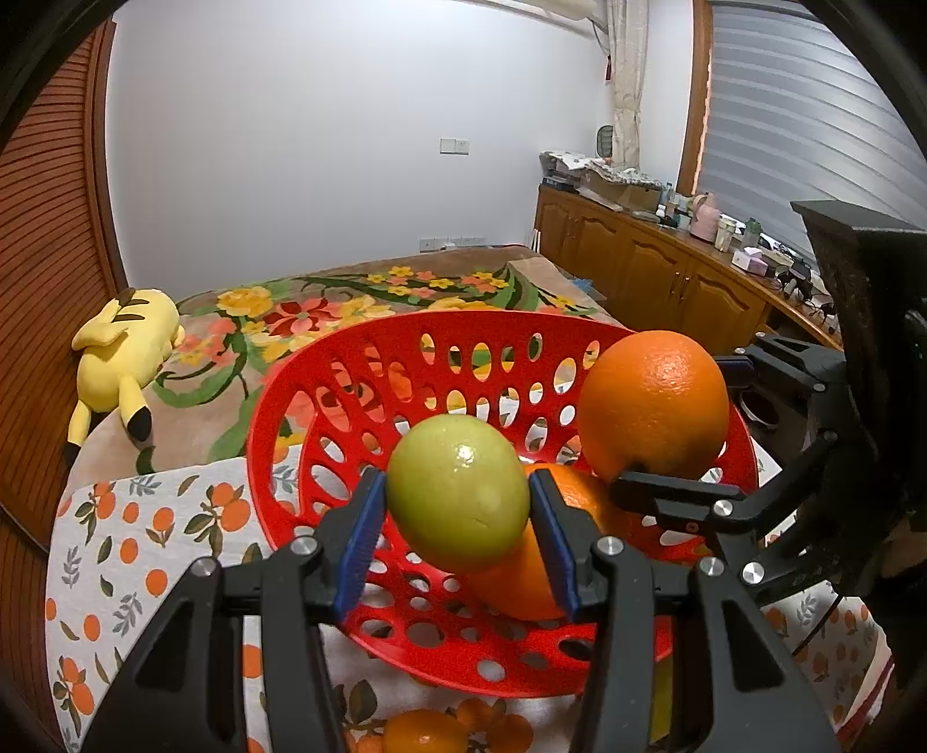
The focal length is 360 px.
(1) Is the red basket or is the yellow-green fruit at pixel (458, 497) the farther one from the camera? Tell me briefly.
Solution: I'd go with the red basket.
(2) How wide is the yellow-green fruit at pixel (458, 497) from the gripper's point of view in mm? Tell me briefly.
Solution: My estimate is 50 mm.
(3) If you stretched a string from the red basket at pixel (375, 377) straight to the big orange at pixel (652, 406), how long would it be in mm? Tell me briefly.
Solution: 160 mm or so.
